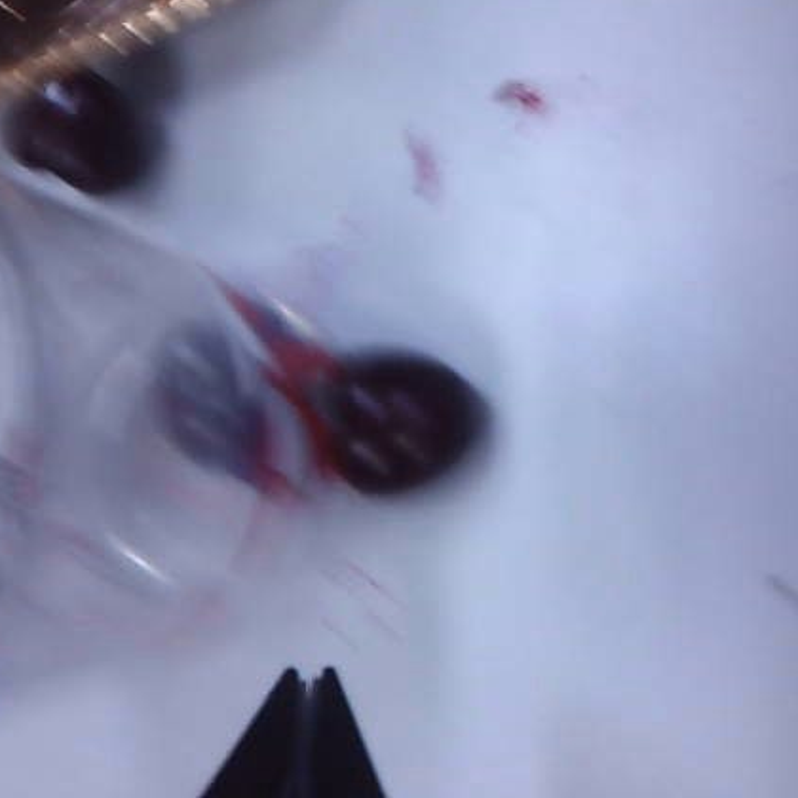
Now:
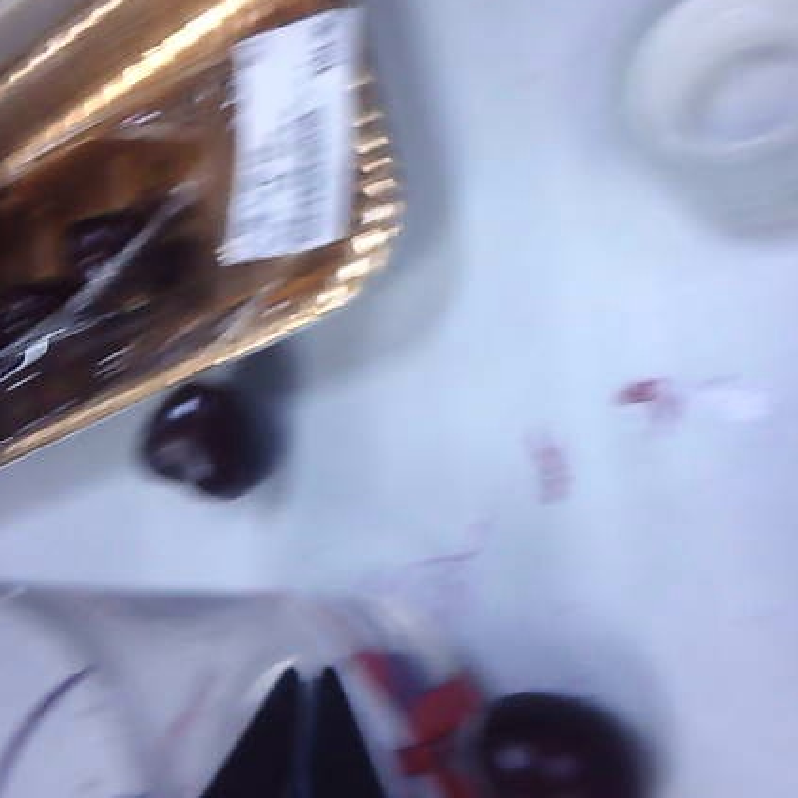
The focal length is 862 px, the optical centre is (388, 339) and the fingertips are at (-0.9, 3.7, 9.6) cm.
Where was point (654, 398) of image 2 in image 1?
[527, 100]
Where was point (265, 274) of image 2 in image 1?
out of view
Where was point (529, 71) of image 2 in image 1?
out of view
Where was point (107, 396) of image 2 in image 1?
out of view
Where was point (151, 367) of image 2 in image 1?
[27, 48]
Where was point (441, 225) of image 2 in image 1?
out of view
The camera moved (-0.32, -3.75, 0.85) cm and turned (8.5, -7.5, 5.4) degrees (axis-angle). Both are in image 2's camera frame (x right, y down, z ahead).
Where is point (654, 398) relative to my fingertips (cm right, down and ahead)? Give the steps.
In image 1: (527, 100)
Lens distortion: small
With the camera's turn undone = (527, 100) rotated by (-8.5, 7.5, -5.4) degrees = (622, 211)
Parallax in y = 211 - 398 = -187 px
Pixels from centre = 211 - 339 = -128 px
Depth = (focal length * move down - pixels from centre * move ahead) / parallax = (862 * (-3.75) - (-128) * 0.85) / (-187) = (-3232.5 - (-108.8)) / (-187) = -3123.7 / (-187) = 16.7 cm
Right of the camera = (x - centre x) * depth / focal length = (654 - 388) * 16.7 / 862 = 5.2 cm
Down from the camera = (y - centre y) * depth / focal length = (398 - 339) * 16.7 / 862 = 1.1 cm
Offset = (right, down, depth) - fingertips = (5.2, 1.1, 16.7) - (-0.9, 3.7, 9.6) = (6.1, -2.6, 7.1) cm
If I closed now, would that point be between the fingertips? no
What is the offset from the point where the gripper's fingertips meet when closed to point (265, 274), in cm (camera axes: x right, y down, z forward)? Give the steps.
In image 1: out of view, so can't triangulate
Depth: about 20.2 cm
Right of the camera = (x - centre x) * depth / focal length = (265 - 388) * 20.2 / 862 = -2.9 cm
Down from the camera = (y - centre y) * depth / focal length = (274 - 339) * 20.2 / 862 = -1.5 cm
Offset = (right, down, depth) - fingertips = (-2.9, -1.5, 20.2) - (-0.9, 3.7, 9.6) = (-2.0, -5.2, 10.6) cm
If I closed now, would that point be between the fingertips? no
